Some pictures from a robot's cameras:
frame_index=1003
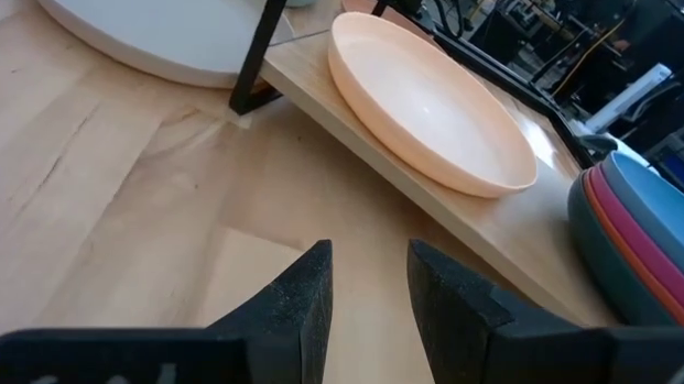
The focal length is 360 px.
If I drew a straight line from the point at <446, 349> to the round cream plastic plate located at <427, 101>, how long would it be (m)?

Somewhere around 0.237 metres.

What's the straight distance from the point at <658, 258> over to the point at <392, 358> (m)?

0.153 metres or so.

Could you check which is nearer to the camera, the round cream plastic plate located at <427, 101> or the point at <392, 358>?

The point at <392, 358>.

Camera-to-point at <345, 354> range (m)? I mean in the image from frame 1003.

Its depth is about 0.163 metres.

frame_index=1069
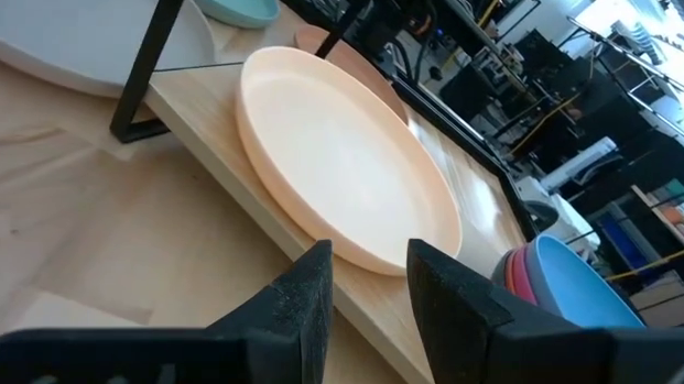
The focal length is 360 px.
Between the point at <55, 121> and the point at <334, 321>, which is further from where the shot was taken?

The point at <334, 321> is the more distant one.

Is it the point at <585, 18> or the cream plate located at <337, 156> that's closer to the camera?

That's the cream plate located at <337, 156>.

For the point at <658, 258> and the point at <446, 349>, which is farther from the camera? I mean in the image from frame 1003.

The point at <658, 258> lies farther out.

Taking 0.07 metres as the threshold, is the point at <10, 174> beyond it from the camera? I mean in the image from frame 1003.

yes

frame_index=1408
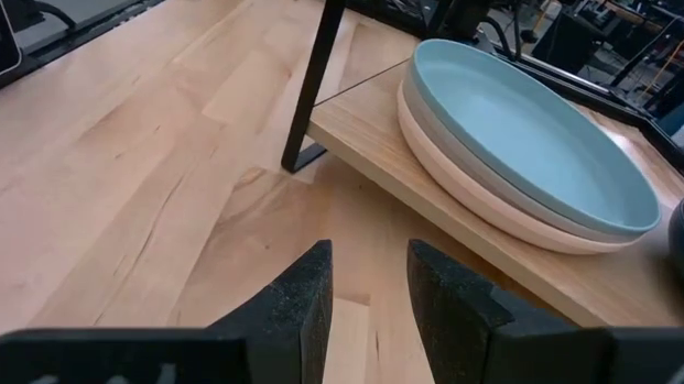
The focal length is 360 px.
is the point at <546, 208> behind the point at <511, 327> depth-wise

yes

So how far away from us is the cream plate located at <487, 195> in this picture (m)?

About 0.189 metres.

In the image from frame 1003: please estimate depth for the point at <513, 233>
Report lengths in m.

Approximately 0.229 metres.

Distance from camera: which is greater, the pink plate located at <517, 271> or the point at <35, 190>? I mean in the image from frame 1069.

The pink plate located at <517, 271> lies farther out.

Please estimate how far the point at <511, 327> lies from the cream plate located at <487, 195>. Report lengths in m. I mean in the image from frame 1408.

0.142 metres or so.

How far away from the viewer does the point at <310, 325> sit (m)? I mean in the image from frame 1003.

Roughly 0.066 metres from the viewpoint.

